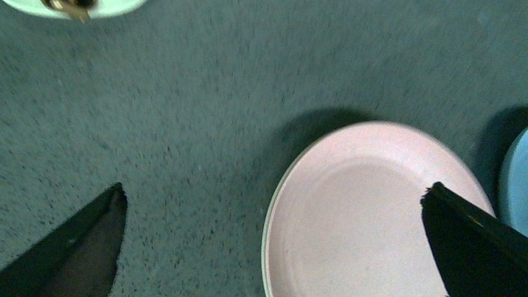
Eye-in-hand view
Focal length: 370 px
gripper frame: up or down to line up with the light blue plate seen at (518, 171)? down
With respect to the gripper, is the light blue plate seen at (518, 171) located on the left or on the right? right
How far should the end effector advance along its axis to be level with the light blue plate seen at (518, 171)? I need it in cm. 23.1
